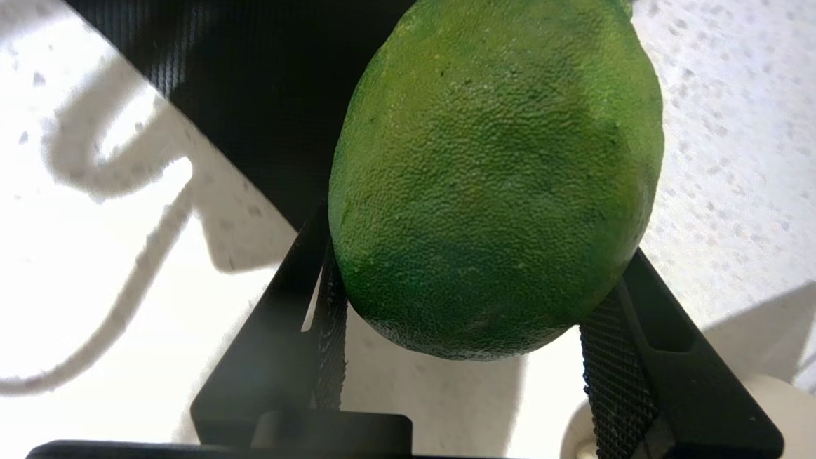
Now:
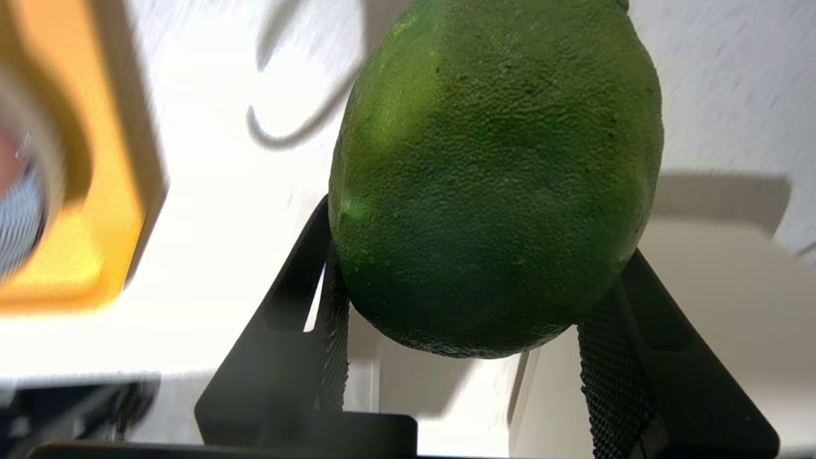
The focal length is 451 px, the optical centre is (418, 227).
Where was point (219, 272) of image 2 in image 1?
out of view
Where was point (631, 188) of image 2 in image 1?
on the gripper
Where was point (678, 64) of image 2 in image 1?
[670, 254]
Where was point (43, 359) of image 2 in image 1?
out of view
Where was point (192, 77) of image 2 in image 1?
out of view
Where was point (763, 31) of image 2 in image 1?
[763, 177]
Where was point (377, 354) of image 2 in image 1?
out of view
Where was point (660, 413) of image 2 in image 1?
on the gripper
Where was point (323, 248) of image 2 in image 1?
on the gripper
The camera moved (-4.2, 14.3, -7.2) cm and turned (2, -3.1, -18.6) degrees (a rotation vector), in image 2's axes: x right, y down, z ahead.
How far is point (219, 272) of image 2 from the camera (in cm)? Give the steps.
Same point in image 1: out of view, so can't triangulate
Estimated depth ≈ 26.9 cm
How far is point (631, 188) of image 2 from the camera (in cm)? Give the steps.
Same point in image 1: it moves with the camera, so can't triangulate
Estimated depth ≈ 7.1 cm
